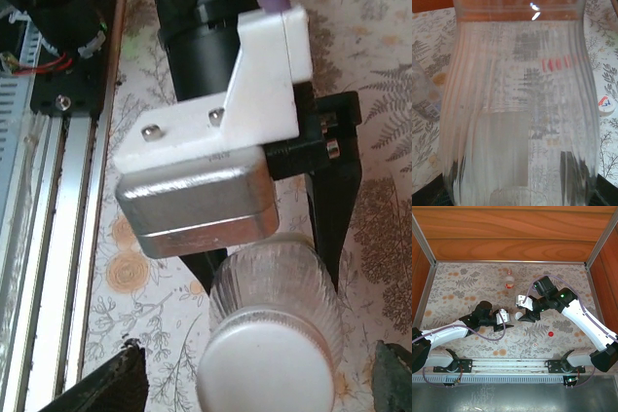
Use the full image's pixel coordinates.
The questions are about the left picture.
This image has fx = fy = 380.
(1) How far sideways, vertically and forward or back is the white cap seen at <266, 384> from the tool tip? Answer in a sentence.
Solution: You'd move 2 millimetres right, 11 millimetres down and 3 millimetres forward.
